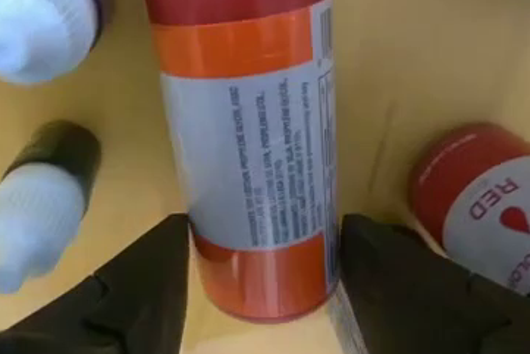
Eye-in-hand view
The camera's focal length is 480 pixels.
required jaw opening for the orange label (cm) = 2.8
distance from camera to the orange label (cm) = 7.7
